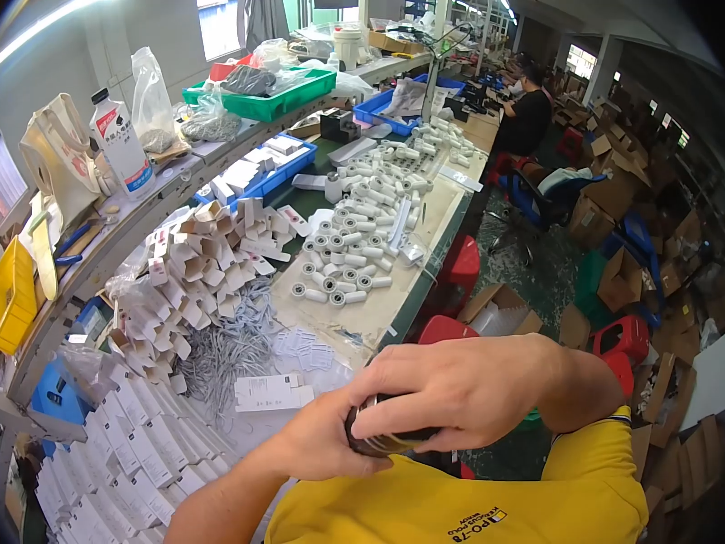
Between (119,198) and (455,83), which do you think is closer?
(119,198)

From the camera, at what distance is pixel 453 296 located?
1656mm

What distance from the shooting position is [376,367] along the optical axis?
185mm

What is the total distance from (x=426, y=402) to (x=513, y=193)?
73.30 inches

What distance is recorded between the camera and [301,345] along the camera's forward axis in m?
0.75

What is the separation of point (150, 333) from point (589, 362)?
0.84 metres

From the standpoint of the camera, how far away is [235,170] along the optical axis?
3.440ft

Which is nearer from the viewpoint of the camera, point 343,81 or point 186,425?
point 186,425

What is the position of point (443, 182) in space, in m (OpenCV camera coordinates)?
(0.376, -0.413, 1.200)

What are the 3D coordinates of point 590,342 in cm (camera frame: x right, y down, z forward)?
(172.7, 52.0, 152.0)

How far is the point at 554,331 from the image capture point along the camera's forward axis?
155.3 centimetres

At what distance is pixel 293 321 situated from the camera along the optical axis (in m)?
0.79

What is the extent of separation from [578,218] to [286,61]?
2598 mm

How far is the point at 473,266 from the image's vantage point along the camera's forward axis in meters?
1.29

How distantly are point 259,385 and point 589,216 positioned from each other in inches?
108.74

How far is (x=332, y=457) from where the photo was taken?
0.670 feet

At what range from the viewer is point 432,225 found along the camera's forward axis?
1.05 meters

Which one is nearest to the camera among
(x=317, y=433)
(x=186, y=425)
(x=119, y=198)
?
(x=317, y=433)

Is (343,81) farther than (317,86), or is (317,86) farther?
(343,81)

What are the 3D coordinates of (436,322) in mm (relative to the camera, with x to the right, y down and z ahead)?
(303, 206, 1092)

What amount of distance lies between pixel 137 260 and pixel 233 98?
2.203 feet

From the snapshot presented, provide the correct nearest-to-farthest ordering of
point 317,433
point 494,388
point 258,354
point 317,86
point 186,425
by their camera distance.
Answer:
point 494,388, point 317,433, point 186,425, point 317,86, point 258,354

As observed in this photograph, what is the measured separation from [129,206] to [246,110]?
12.49 inches
